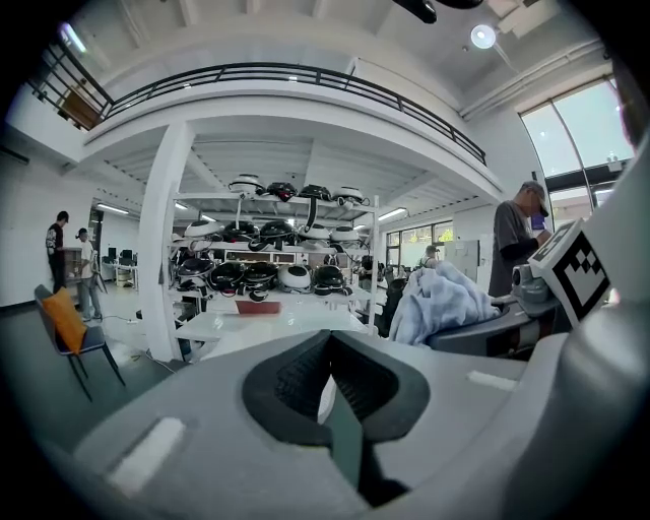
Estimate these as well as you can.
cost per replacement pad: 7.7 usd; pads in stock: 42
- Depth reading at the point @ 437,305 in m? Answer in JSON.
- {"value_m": 0.12}
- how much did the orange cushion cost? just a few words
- can't tell from the photo
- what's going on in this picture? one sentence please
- a fisheye view from a gripper shows a bright, high-ceilinged workspace with a curved balcony, shelves full of black and white gear, and a few people standing around.
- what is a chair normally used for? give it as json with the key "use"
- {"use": "sitting on"}
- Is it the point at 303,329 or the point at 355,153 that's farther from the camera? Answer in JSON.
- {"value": "point at 355,153"}
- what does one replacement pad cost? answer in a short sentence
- one replacement pad costs 7.7 usd.
